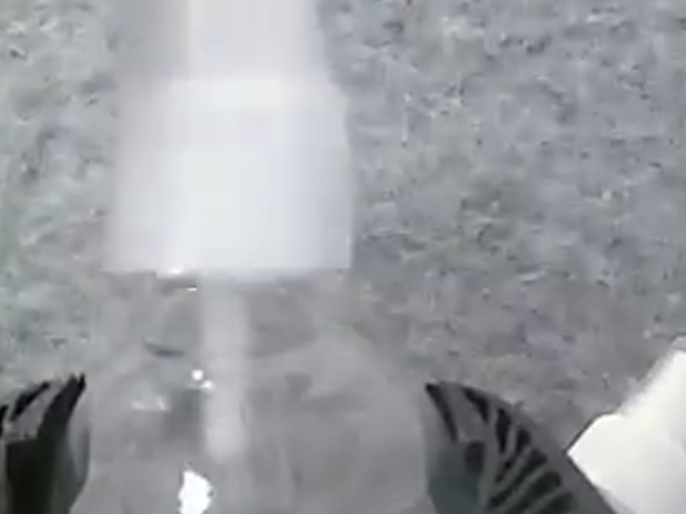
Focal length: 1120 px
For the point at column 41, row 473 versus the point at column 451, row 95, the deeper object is the point at column 451, row 95.
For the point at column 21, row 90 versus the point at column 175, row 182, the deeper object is the point at column 21, row 90.
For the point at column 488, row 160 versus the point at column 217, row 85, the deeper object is the point at column 488, row 160.
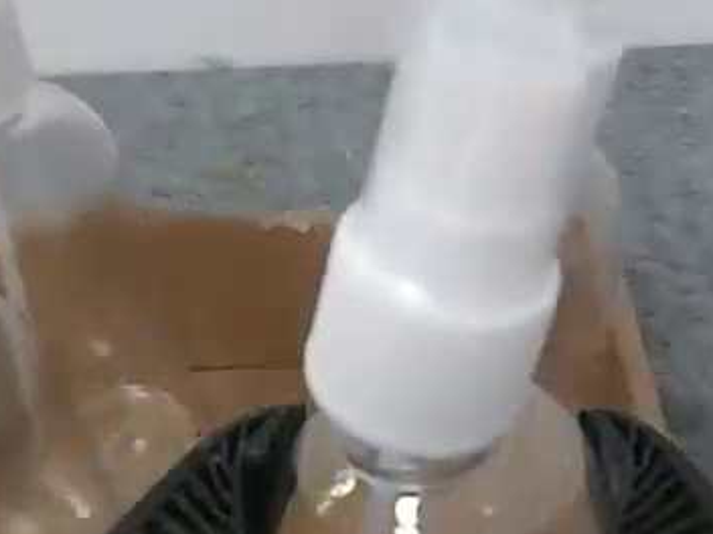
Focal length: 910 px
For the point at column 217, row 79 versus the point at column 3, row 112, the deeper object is the point at column 217, row 79.
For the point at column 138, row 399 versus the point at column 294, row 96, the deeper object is the point at column 294, row 96.
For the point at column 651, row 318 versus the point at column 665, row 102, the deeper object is the point at column 665, row 102.
